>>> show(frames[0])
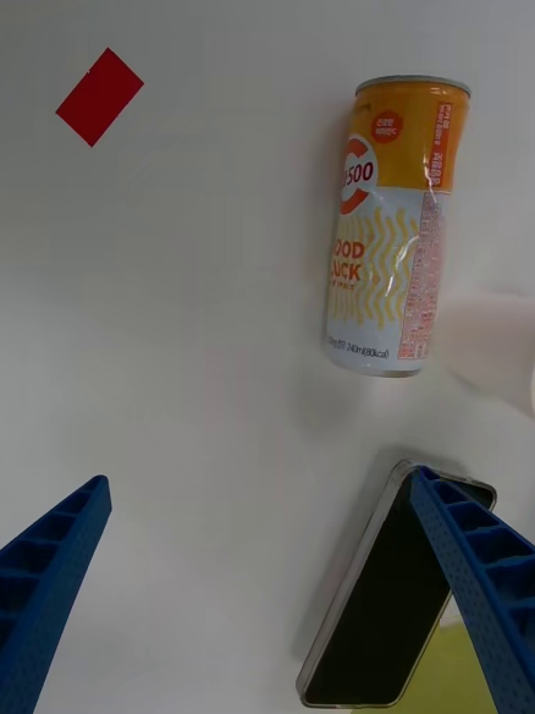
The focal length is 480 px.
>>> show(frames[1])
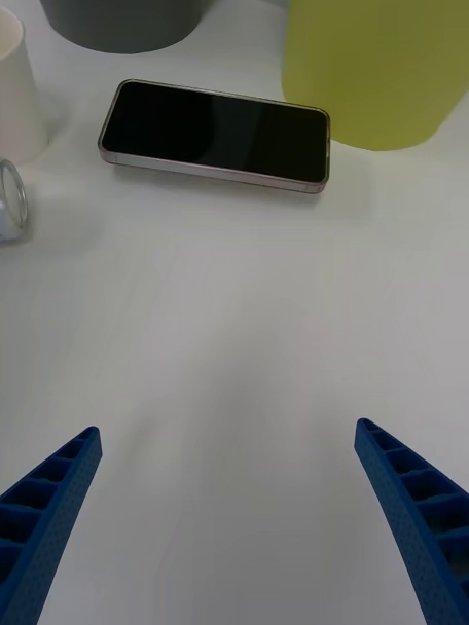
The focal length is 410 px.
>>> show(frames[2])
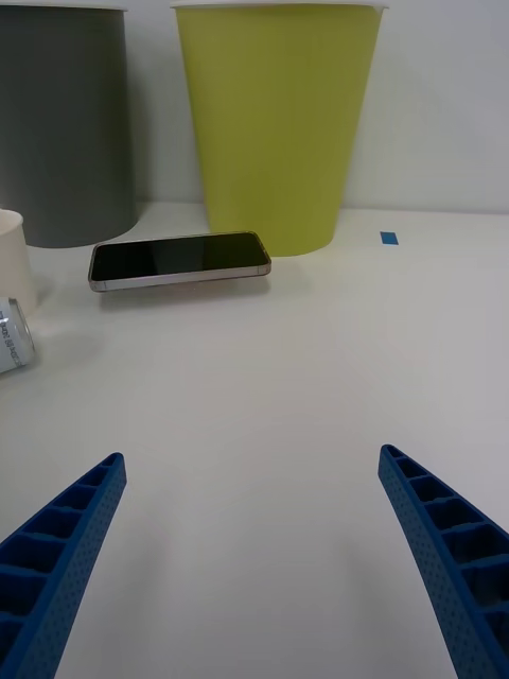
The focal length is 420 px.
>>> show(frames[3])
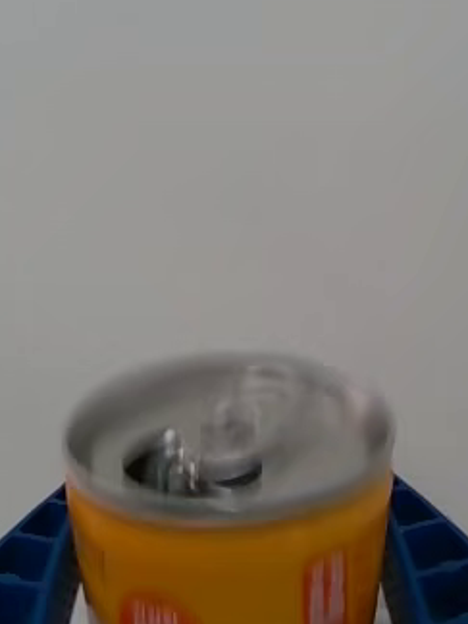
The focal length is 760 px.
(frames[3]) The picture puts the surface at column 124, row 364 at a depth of twelve inches.
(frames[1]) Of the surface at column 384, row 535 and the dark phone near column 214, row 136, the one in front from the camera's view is the surface at column 384, row 535.
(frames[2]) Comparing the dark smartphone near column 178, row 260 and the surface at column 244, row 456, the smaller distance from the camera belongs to the surface at column 244, row 456.
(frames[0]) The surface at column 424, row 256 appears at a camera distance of eight inches.
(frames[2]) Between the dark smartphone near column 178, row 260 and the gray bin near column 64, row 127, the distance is seven inches.
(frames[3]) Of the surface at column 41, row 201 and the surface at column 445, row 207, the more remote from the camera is the surface at column 41, row 201.
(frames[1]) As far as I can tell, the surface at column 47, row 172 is twelve inches from the camera.
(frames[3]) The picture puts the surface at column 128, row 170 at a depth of eleven inches.
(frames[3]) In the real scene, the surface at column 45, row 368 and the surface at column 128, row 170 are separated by five inches, point to point.
